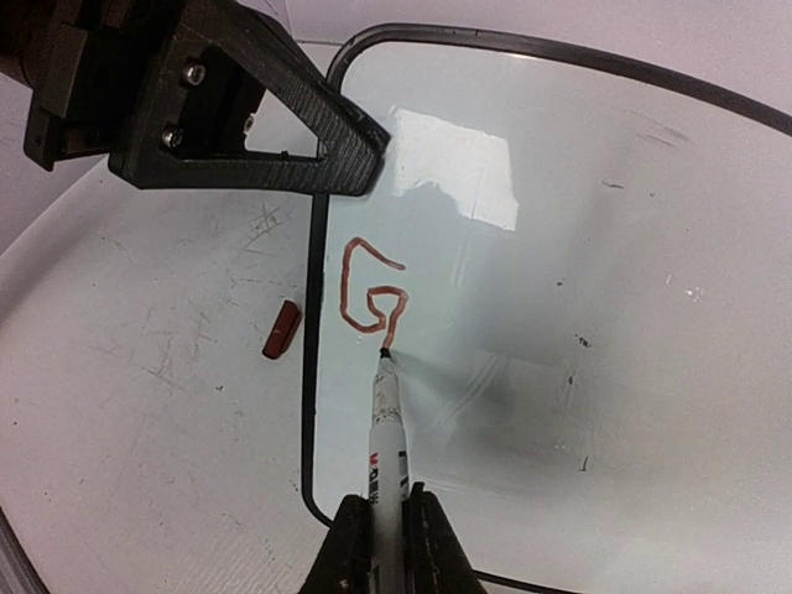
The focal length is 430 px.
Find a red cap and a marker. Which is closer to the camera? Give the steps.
Red cap: at (281, 329), depth ~ 28.5 cm
Marker: at (386, 432), depth ~ 10.7 cm
Comparison: 10.7 < 28.5
Closer to the camera: marker
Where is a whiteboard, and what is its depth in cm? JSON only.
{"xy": [594, 309], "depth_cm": 11.4}
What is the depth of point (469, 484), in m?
0.152
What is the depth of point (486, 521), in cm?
15.7
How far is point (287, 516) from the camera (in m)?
0.216
